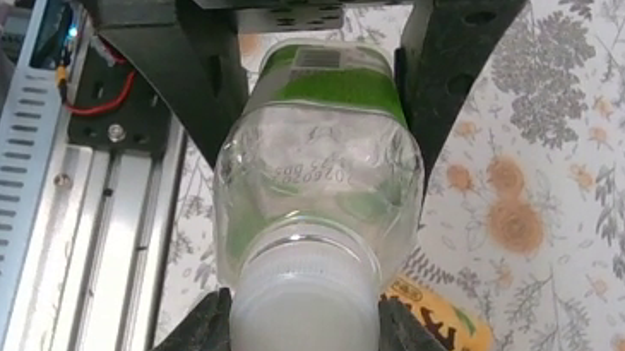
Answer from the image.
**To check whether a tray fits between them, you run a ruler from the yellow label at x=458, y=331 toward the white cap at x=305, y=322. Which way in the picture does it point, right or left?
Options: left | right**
left

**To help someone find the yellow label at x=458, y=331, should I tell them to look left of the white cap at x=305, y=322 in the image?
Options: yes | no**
no

